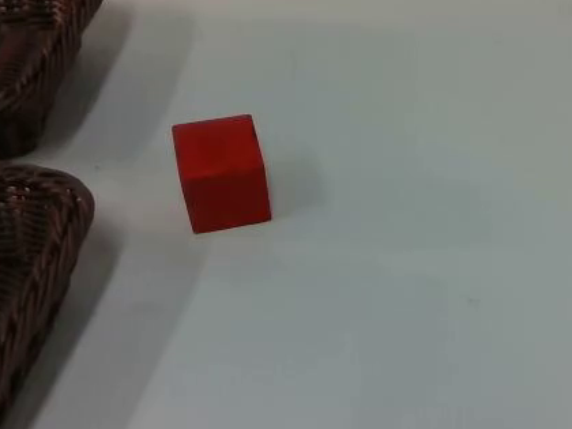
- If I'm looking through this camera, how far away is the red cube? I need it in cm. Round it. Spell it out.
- Forty-nine centimetres.
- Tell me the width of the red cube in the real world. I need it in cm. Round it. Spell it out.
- Five centimetres.
